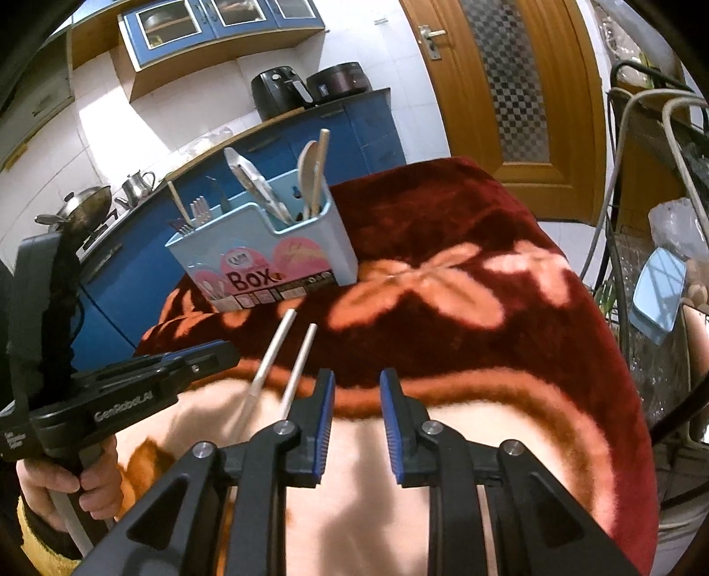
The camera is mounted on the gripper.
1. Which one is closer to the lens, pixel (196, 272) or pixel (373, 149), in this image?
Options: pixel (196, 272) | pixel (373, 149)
pixel (196, 272)
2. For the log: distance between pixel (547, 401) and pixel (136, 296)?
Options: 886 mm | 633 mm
886 mm
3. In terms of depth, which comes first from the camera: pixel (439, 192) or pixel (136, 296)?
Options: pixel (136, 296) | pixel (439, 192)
pixel (439, 192)
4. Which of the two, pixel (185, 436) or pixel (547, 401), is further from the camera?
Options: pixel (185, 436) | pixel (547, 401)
pixel (185, 436)
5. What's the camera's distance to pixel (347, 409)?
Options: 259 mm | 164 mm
164 mm
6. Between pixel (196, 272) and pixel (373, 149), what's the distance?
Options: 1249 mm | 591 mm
1249 mm
